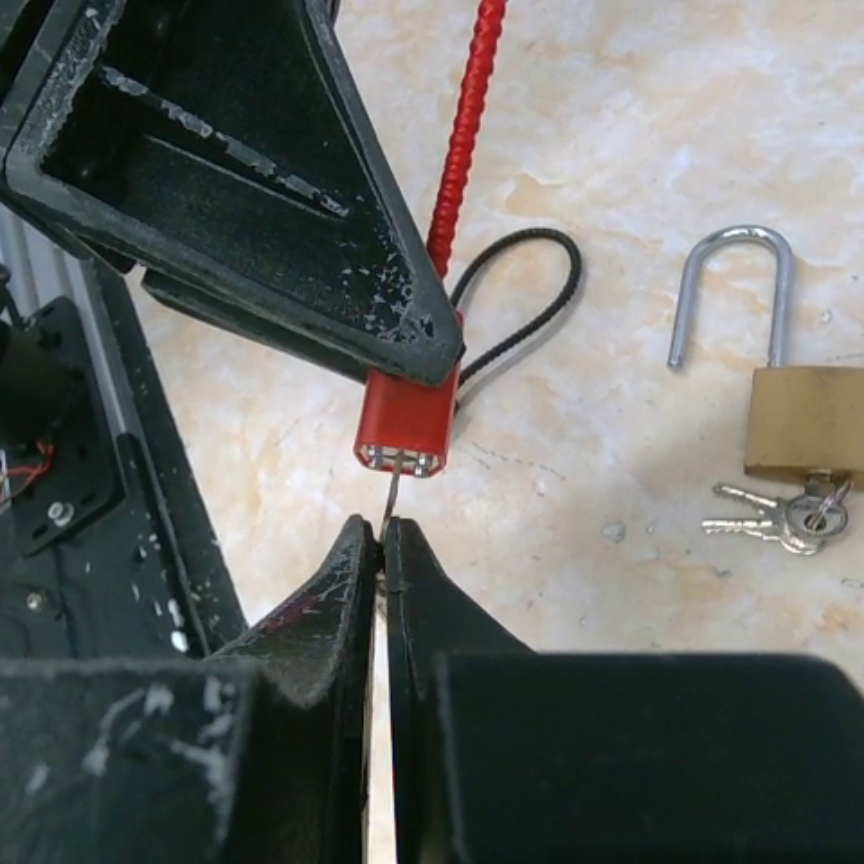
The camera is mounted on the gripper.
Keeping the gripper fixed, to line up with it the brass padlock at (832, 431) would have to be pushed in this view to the left.
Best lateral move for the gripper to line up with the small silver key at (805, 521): right.
